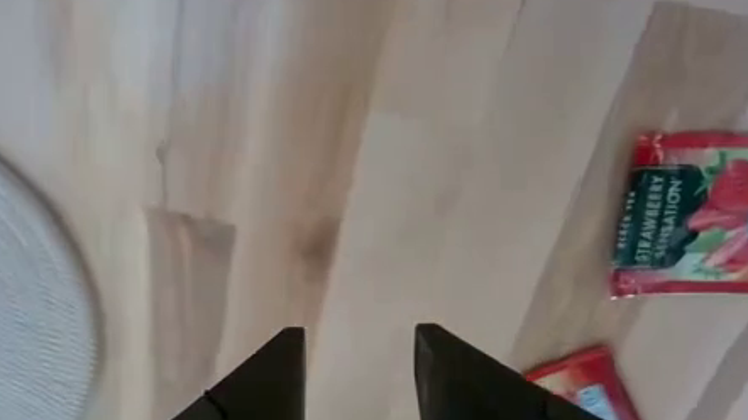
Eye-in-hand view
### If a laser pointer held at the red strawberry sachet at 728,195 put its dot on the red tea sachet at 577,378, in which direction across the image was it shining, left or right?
left

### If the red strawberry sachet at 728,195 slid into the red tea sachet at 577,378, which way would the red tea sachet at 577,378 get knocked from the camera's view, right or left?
left

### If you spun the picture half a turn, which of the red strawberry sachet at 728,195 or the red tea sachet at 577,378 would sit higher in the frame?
the red tea sachet

